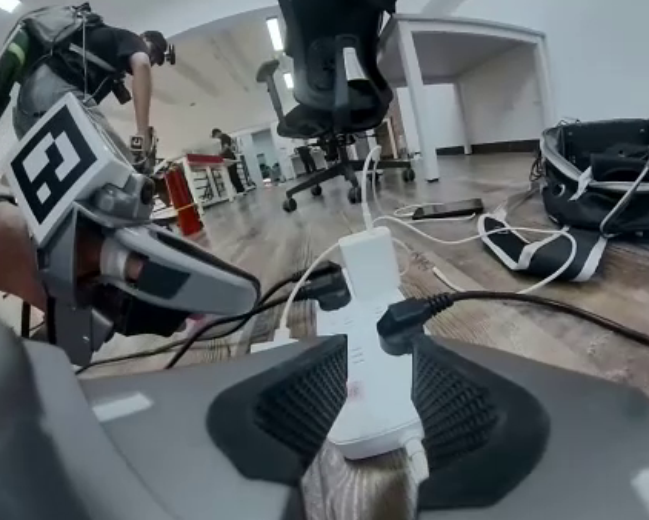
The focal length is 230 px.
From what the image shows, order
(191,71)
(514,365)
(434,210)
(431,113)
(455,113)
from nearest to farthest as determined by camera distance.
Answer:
(514,365) → (434,210) → (455,113) → (431,113) → (191,71)

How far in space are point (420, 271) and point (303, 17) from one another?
1.089 meters

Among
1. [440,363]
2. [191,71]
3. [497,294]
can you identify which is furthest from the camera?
[191,71]

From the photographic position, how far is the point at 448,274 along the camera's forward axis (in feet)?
0.897

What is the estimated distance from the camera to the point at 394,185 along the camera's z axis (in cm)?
104.9

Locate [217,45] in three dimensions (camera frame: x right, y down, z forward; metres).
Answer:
(-2.851, -4.793, 4.055)

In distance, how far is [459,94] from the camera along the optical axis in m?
1.530

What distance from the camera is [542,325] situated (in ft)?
0.481

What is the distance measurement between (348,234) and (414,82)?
751 millimetres

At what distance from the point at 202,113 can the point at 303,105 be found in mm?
5850

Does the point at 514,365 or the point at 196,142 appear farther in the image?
the point at 196,142

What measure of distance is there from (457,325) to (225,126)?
648.5 cm

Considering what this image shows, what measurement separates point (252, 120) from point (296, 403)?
251.14 inches

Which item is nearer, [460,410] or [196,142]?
[460,410]

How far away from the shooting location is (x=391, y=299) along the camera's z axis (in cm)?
22.5

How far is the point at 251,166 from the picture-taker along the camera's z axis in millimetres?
5329

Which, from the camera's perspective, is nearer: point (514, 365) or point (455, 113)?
point (514, 365)

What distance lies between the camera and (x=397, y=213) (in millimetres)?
607

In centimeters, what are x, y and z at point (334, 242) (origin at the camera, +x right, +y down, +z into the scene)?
(2.2, -4.1, 54.5)

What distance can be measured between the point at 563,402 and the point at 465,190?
767mm

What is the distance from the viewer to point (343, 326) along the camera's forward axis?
213 mm

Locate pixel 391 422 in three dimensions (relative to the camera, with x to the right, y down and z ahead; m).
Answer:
(0.034, 0.096, 0.120)

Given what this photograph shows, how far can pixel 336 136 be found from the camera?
101.8 cm
